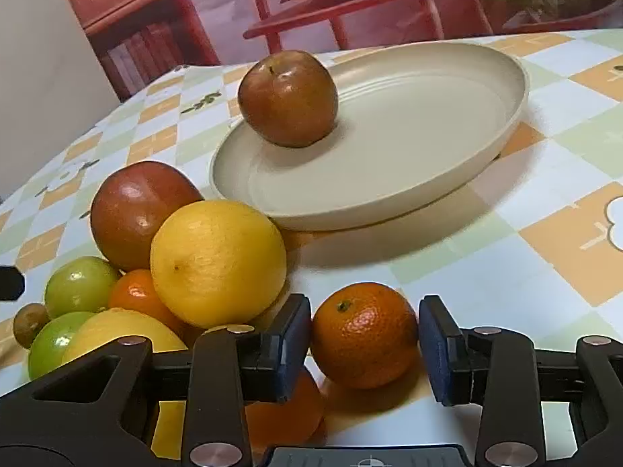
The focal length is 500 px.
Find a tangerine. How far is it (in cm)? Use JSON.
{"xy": [365, 334], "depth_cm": 13.5}
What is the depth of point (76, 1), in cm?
76.0
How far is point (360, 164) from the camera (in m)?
0.290
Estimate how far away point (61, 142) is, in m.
1.158
